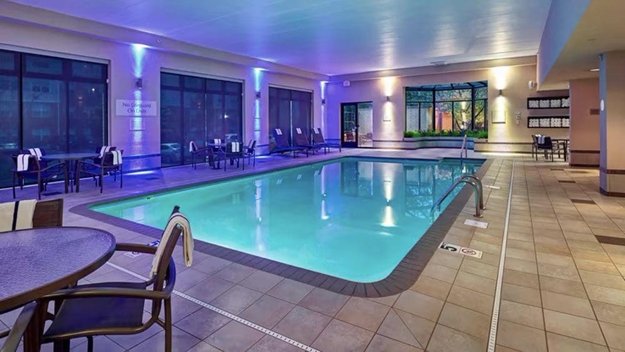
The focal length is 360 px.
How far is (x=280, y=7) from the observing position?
22.2 feet

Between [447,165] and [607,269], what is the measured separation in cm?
865

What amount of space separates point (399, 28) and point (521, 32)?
317cm

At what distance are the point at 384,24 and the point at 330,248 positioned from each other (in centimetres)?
579

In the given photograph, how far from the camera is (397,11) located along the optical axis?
7.13 meters

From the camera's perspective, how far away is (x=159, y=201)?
253 inches

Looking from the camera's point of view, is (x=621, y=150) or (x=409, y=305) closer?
(x=409, y=305)

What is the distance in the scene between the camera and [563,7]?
5125 millimetres

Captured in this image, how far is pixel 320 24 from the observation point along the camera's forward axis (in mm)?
7965

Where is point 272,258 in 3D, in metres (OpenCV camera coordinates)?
(-0.44, 0.90, 3.97)

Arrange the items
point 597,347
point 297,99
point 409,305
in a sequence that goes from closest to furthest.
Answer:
point 597,347 → point 409,305 → point 297,99

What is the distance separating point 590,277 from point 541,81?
8.79 m

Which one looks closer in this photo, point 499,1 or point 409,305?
point 409,305

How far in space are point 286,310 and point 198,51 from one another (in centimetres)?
934

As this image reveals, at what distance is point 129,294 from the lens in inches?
58.2

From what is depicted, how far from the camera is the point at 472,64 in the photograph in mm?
13398

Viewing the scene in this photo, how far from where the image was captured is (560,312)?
2305 mm

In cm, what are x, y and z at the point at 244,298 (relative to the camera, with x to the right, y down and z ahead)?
(-48, 87, 256)

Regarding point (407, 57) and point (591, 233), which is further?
point (407, 57)

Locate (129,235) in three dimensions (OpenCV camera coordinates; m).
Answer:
(-2.02, 0.66, 3.99)

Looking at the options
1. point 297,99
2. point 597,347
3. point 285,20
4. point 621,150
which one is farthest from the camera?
point 297,99

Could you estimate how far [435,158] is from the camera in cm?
1206

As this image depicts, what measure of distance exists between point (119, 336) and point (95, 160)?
624cm
